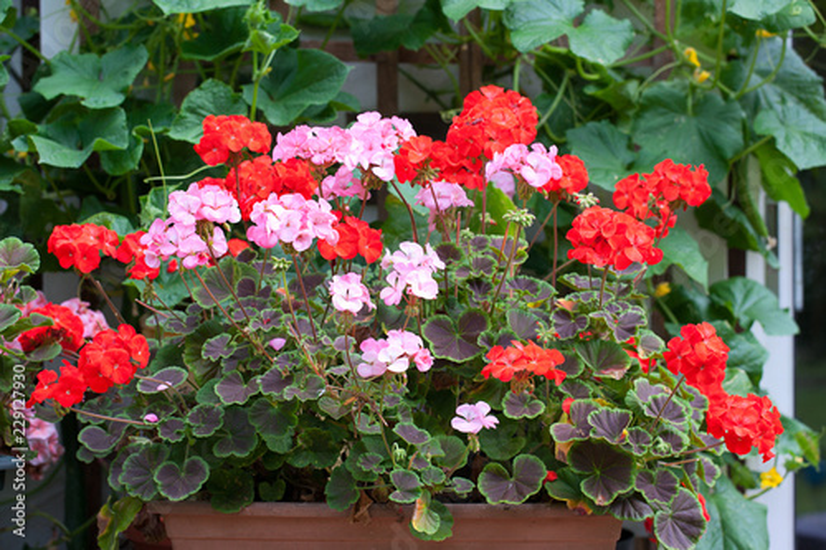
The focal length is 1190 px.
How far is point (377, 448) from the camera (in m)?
1.419
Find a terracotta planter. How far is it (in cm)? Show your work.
Position in the image: (380, 529)
Opposite edges: (149, 509), (618, 529)
Apparent size = sqrt((618 - 149)**2 + (529 - 509)**2) = 469 px
Physical size ~ 56.4 cm
Distance from the camera = focal length * physical size / apparent size = 1190 * 56.4 / 469 = 143.1 cm
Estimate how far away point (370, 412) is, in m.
1.416
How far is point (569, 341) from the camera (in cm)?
151.9
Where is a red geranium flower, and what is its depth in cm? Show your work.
Position in the image: (745, 423)
Opposite edges: (709, 410), (780, 433)
Apparent size = sqrt((780 - 709)**2 + (433 - 410)**2) = 75 px
Physical size ~ 8.7 cm
Distance from the camera = focal length * physical size / apparent size = 1190 * 8.7 / 75 = 138.0 cm
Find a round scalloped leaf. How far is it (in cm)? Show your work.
Position in the image: (512, 483)
Opposite edges: (479, 491), (545, 469)
Apparent size = sqrt((545 - 479)**2 + (491 - 469)**2) = 70 px
Physical size ~ 8.2 cm
Distance from the camera = focal length * physical size / apparent size = 1190 * 8.2 / 70 = 139.4 cm
